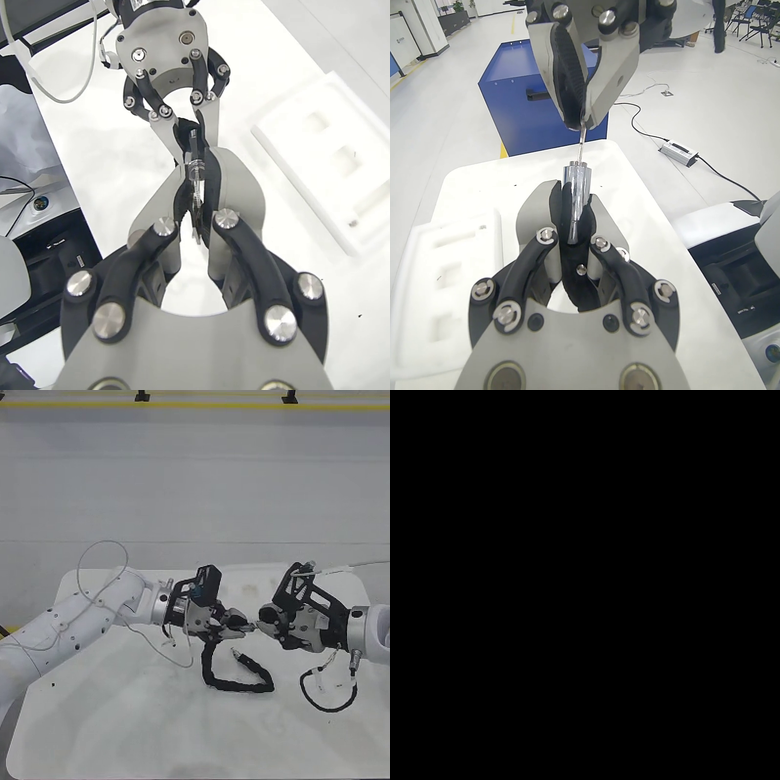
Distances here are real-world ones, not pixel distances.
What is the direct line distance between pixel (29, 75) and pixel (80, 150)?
About 25.5 centimetres.
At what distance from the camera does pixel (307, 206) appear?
About 44.2 centimetres.
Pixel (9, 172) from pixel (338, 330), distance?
About 80.6 centimetres.
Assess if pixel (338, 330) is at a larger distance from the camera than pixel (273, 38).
No.
